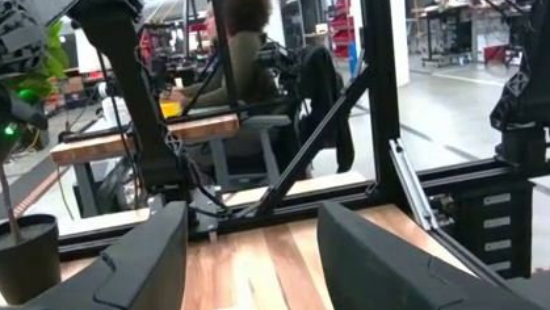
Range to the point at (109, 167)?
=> 1.979 m.
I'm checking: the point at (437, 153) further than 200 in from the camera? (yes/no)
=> No.
